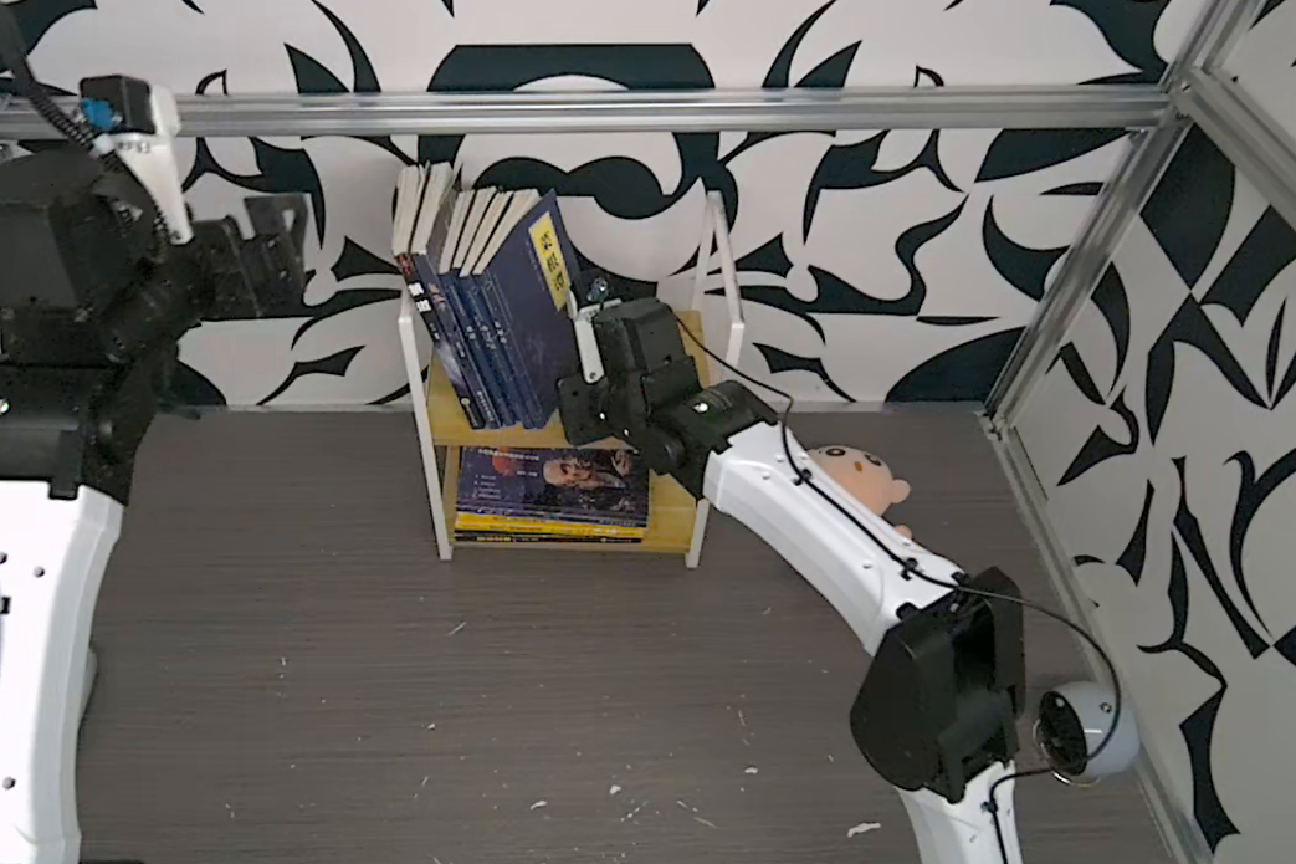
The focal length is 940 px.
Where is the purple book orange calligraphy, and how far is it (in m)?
(424, 274), 0.804 m
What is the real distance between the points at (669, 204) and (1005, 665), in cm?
67.3
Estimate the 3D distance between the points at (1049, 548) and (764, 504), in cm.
71.6
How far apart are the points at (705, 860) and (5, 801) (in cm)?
63.9
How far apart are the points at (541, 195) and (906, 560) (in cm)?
49.1
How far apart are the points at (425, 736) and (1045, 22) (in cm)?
92.5
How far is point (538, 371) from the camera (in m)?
0.911
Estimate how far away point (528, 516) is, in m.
1.028
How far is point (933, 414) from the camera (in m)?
1.261
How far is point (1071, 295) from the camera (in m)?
1.123
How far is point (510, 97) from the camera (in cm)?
95.5
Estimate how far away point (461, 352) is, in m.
0.863
